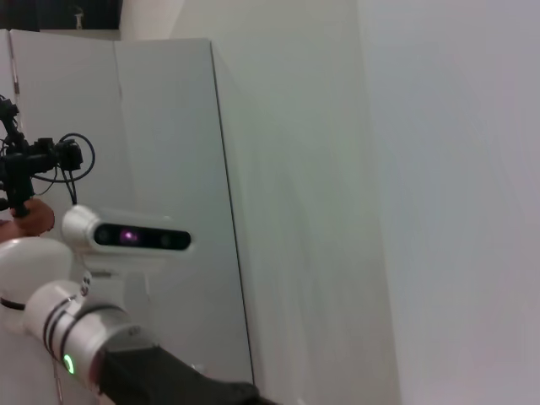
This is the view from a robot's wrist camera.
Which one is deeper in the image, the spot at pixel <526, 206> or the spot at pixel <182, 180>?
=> The spot at pixel <182, 180>.
